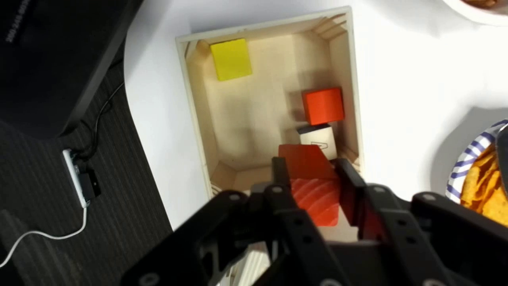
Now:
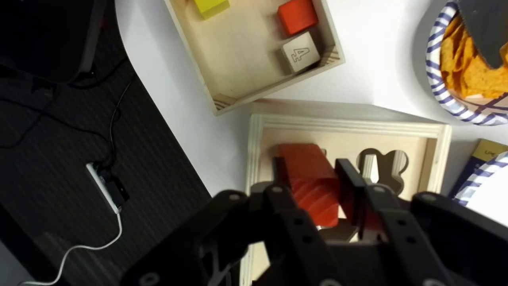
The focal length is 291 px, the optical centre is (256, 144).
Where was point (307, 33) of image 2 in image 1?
[329, 128]
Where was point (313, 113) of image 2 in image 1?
hidden
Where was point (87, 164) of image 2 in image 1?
[64, 150]
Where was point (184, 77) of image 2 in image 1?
[184, 135]
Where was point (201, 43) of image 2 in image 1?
[211, 104]
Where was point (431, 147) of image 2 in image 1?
out of view
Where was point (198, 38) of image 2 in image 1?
[209, 98]
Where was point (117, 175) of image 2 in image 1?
[94, 168]
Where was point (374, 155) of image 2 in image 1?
out of view
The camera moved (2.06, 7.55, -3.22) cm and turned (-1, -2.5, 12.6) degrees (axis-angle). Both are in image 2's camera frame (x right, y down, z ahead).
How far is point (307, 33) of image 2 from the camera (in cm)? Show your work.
In image 1: (329, 128)
Lens distortion: small
Corrected for the turn = (329, 128) rotated by (1, 2.5, -12.6) degrees = (337, 106)
Disparity in y = 106 - 33 = 73 px
Pixels from centre = 106 - 144 = -38 px
Depth = (focal length * move down - pixels from centre * move ahead) / disparity = (291 * 7.55 - (-38) * (-3.22)) / 73 = (2197.05 - 122.36) / 73 = 2074.69 / 73 = 28.4 cm
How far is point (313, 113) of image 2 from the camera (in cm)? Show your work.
In image 1: hidden, so can't triangulate
Estimated depth: about 22.6 cm
